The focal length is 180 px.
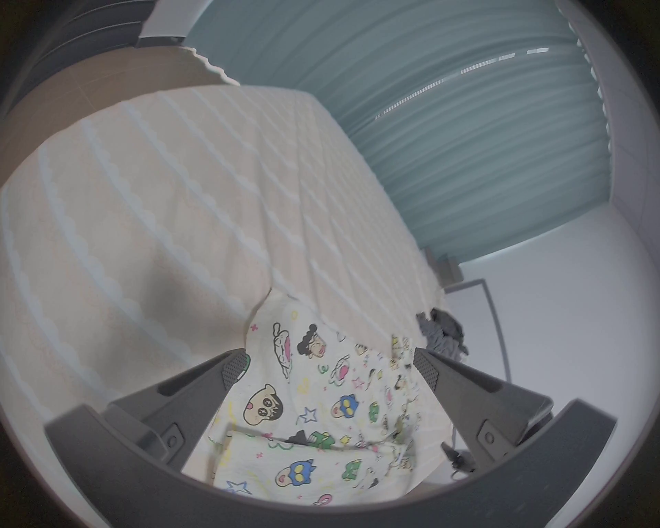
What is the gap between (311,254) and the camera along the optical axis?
0.325 metres

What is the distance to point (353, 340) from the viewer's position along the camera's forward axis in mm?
336

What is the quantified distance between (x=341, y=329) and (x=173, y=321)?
10.28 inches

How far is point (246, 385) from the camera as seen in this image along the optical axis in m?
0.156

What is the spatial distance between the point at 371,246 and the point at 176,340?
0.528 metres

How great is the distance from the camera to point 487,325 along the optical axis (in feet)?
3.736

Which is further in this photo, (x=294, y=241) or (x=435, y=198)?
(x=435, y=198)

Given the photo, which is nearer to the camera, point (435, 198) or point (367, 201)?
point (367, 201)

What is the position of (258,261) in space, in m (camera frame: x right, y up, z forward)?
(-0.096, 0.004, 0.232)

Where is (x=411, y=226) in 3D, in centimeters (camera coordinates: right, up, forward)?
(75.9, 34.8, 153.7)

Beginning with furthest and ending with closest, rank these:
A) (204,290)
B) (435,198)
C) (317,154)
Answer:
(435,198), (317,154), (204,290)

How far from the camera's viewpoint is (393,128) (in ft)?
3.228

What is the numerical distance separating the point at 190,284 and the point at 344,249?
32.6 cm

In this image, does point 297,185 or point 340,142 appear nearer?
point 297,185

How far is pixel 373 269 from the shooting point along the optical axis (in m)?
0.514

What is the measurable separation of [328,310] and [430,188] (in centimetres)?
140.0

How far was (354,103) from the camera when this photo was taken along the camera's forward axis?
0.915 meters

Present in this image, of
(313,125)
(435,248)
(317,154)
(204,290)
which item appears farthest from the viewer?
(435,248)

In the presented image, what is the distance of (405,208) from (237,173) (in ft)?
4.768

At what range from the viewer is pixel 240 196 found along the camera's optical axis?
9.53 inches

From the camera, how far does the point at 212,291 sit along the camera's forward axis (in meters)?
0.175

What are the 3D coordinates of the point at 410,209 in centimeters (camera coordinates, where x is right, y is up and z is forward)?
(69.9, 46.7, 141.7)

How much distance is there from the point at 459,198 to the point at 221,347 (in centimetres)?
169.7
